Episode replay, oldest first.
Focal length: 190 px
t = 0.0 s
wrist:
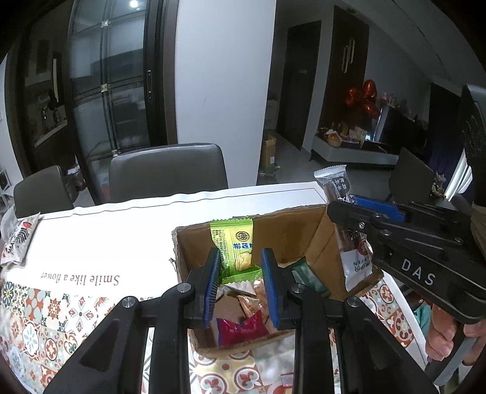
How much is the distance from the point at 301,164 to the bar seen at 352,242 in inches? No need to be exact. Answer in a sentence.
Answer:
The estimated distance from the bar seen at 352,242 to the point at 301,164 is 94 inches.
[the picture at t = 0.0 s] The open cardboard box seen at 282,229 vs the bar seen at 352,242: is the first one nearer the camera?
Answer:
No.
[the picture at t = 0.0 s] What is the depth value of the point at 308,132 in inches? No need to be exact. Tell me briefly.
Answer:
The point at 308,132 is at a depth of 95 inches.
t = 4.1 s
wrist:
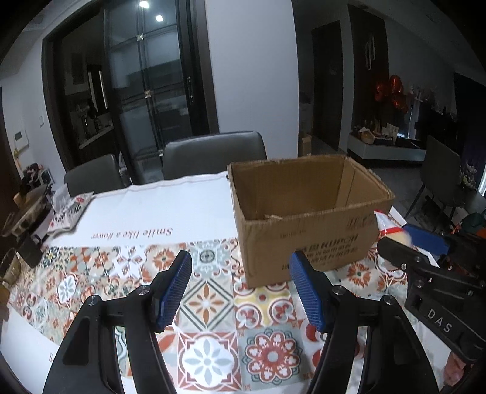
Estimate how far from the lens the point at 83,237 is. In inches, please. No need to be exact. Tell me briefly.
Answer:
The point at 83,237 sits 16 inches from the camera.
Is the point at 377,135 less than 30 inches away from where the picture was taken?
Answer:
No.
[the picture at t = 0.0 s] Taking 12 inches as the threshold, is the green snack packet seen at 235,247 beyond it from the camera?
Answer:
No.
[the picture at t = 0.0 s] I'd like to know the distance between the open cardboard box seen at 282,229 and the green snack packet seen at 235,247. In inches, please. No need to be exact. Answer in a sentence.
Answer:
A straight line from the open cardboard box seen at 282,229 to the green snack packet seen at 235,247 would be 7 inches long.
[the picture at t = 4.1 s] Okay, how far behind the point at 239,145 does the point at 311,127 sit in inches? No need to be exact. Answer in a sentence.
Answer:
The point at 311,127 is more remote from the camera than the point at 239,145 by 101 inches.
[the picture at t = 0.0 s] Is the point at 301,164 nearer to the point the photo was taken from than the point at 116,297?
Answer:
No.
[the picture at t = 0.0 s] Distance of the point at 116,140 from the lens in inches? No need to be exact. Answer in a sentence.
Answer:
Measured from the camera, the point at 116,140 is 43 inches away.
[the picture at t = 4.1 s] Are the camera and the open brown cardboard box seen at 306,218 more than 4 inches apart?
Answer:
Yes.
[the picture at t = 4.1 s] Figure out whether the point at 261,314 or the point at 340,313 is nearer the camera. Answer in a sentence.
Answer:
Comparing the point at 340,313 and the point at 261,314, the smaller distance from the camera belongs to the point at 340,313.
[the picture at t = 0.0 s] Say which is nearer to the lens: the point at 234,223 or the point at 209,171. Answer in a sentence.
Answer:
Comparing the point at 234,223 and the point at 209,171, the smaller distance from the camera belongs to the point at 234,223.
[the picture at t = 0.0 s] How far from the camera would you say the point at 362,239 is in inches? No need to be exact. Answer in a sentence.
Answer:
Along the camera's viewing axis, the point at 362,239 is 5 inches out.
